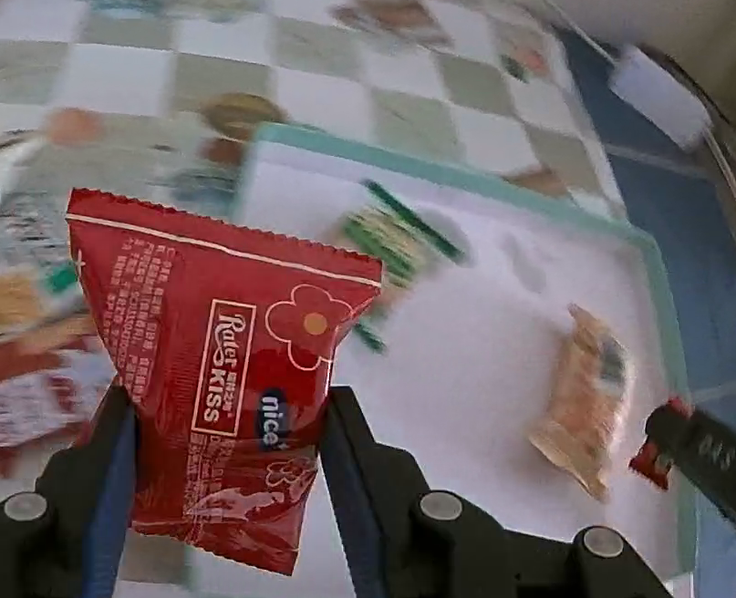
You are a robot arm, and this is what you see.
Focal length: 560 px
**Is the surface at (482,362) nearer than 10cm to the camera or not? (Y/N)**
N

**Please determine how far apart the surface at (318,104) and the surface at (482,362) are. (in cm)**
approx 18.9cm

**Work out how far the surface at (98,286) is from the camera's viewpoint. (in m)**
Roughly 0.104m.

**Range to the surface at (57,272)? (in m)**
Approximately 0.210m.

